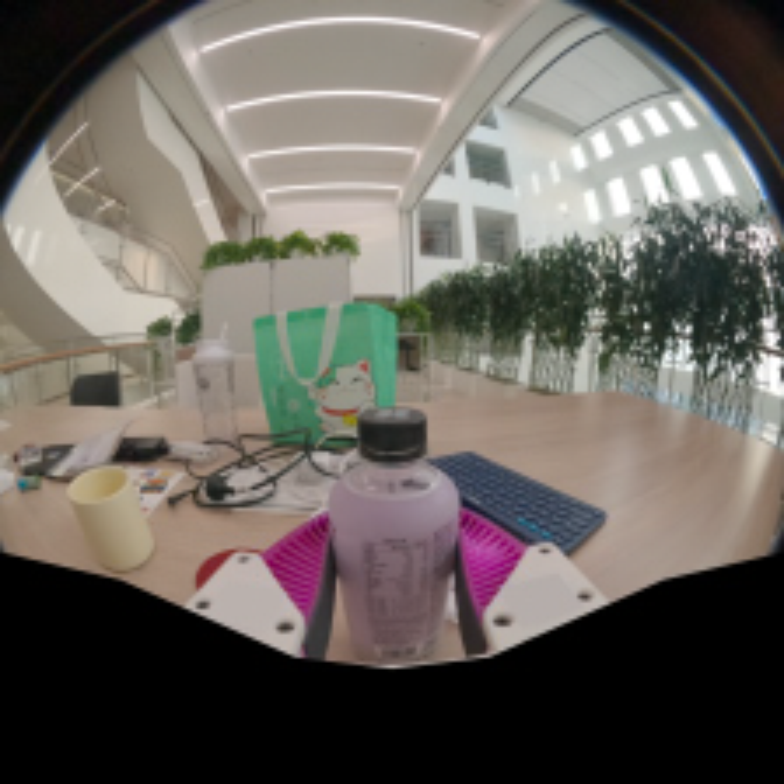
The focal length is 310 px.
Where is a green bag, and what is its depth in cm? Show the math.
Location: (320, 369)
Opposite edges: (321, 310), (338, 432)
Apparent size = sqrt((338 - 321)^2 + (432 - 310)^2) = 123 px
True size ≈ 22.1 cm
Distance = focal length * true size / apparent size = 310 * 22.1 / 123 = 55.7 cm
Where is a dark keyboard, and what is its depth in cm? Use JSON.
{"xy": [533, 512], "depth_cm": 30.0}
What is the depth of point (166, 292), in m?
4.540
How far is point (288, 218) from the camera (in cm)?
694.5
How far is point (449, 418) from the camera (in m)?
0.781
